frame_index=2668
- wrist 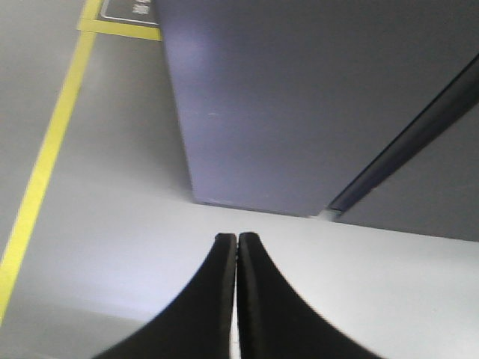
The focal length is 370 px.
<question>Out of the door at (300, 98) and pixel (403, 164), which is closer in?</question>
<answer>The door at (300, 98).</answer>
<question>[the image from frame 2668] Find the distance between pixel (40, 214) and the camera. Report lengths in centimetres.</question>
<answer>108.7cm.</answer>
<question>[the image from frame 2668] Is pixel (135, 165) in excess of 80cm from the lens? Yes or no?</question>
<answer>Yes.</answer>
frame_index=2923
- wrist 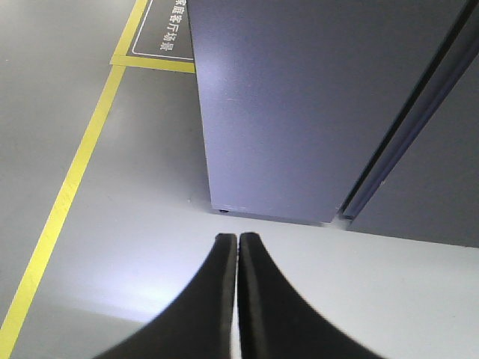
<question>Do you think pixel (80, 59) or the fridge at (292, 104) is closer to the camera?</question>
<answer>The fridge at (292, 104).</answer>
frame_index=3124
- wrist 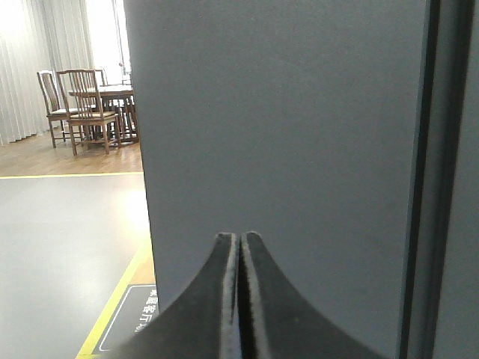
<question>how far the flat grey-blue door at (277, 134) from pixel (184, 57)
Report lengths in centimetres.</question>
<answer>15.5cm.</answer>
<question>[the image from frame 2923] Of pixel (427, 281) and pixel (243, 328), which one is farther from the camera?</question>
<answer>Pixel (427, 281).</answer>
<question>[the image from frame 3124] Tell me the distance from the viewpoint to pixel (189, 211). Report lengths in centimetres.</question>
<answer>52.1cm.</answer>
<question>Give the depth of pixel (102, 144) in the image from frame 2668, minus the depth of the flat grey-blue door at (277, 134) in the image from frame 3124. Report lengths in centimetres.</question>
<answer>67.3cm.</answer>
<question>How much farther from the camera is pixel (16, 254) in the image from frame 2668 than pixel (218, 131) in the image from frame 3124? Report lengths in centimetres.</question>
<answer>55.7cm.</answer>
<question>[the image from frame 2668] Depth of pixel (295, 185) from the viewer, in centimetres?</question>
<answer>86.1cm.</answer>
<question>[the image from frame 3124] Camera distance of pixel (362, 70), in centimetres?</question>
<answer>46.5cm.</answer>
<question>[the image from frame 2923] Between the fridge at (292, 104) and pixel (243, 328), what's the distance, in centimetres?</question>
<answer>60.2cm.</answer>
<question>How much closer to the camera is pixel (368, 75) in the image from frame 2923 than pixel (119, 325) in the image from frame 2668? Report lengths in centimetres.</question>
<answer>39.5cm.</answer>
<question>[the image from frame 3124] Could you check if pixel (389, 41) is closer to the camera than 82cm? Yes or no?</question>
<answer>Yes.</answer>
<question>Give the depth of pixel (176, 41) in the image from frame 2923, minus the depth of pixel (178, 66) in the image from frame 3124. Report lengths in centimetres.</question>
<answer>104.3cm.</answer>
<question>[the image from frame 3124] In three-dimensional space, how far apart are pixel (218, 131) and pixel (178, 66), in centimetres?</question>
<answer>9.6cm.</answer>
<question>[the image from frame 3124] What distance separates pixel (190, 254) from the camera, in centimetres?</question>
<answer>53.6cm.</answer>
